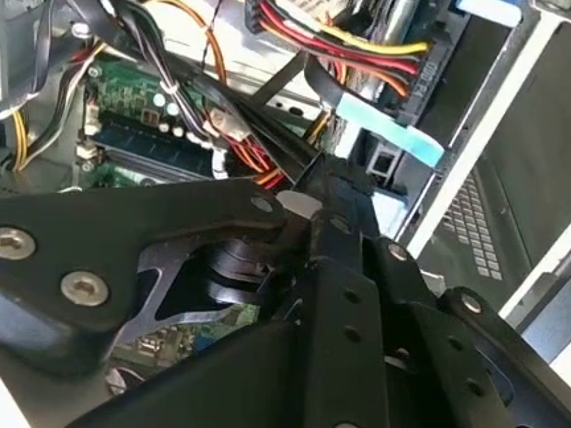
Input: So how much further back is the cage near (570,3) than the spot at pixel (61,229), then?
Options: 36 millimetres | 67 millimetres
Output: 67 millimetres
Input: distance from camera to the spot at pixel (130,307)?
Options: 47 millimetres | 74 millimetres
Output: 74 millimetres
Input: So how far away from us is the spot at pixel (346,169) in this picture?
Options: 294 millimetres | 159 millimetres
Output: 159 millimetres
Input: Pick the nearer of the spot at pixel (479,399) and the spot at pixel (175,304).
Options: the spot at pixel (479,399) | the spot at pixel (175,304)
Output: the spot at pixel (479,399)
